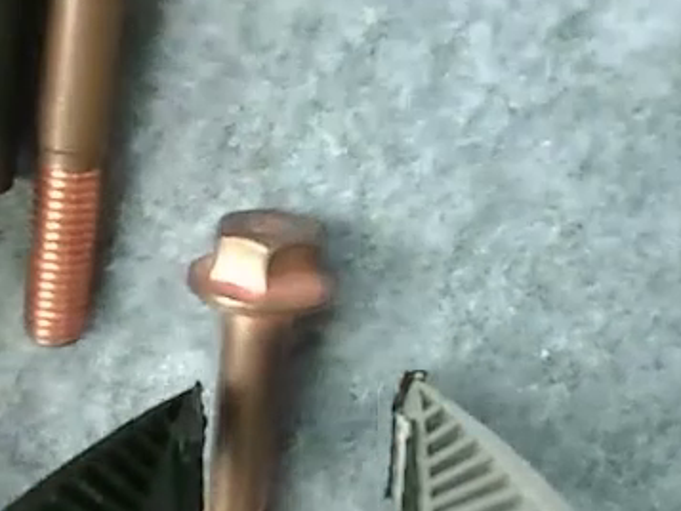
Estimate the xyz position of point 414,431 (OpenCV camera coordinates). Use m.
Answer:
(0.010, 0.023, 0.112)

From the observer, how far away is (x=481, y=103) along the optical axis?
12.1 cm

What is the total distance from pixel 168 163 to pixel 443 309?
0.149 feet

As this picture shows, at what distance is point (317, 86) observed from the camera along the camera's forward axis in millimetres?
120

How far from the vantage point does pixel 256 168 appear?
0.123 m

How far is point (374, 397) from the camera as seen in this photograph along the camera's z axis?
0.435 feet

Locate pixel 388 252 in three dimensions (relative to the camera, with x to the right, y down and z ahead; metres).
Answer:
(0.007, 0.000, 0.126)

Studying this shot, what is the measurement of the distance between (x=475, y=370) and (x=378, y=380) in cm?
1.5

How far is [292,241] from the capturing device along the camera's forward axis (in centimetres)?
11.3

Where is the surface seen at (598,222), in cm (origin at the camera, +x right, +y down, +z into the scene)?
(3.6, -0.5, 12.6)

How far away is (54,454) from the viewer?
13.5 cm

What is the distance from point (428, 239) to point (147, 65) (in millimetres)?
47

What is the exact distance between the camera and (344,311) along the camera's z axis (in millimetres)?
129

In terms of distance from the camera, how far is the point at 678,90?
12.1cm

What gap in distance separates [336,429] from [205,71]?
5.8 centimetres

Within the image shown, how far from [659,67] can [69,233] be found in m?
0.083

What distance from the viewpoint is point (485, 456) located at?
10.5cm
